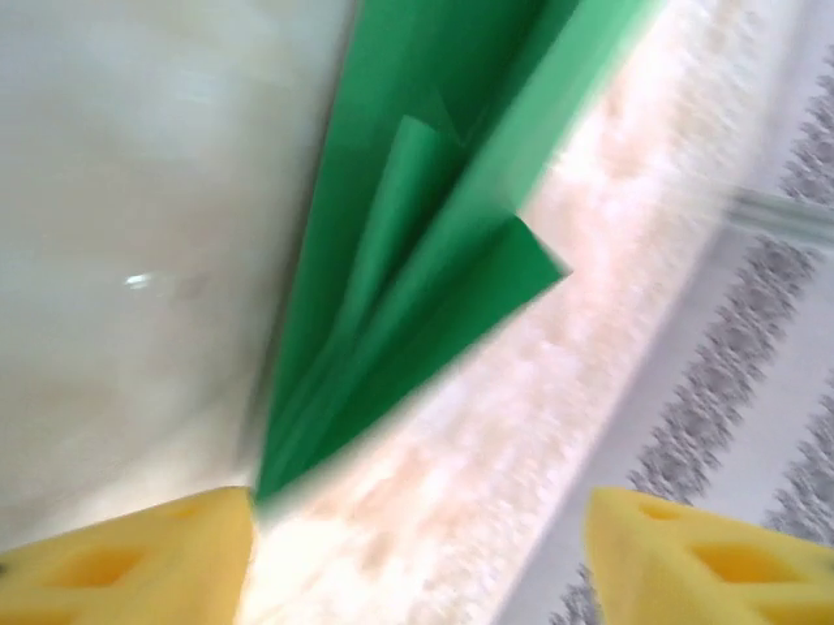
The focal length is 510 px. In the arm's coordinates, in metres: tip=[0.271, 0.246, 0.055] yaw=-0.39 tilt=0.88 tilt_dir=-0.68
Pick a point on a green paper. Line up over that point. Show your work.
Green paper: pixel (459, 97)
Going straight down, the gripper lands at: (298, 416)
Offset right in the picture ≈ 0.066 m
Offset up in the picture ≈ 0.051 m
Picture right, in the arm's axes = (cos(yaw), sin(yaw)) = (cos(-0.39), sin(-0.39)) = (0.925, -0.380)
Picture up, in the arm's axes = (-sin(yaw), cos(yaw)) = (0.380, 0.925)
Move = offset right · picture right + offset up · picture up = 0.066 · (0.925, -0.380) + 0.051 · (0.380, 0.925) = (0.080, 0.022) m
Target = tip + move = (0.271, 0.246) + (0.080, 0.022) = (0.351, 0.268) m
Length of the move = √(0.080² + 0.022²) = 0.083 m
Lined up before moving (within 0.02 m)? 0.083 ≥ 0.02, so no
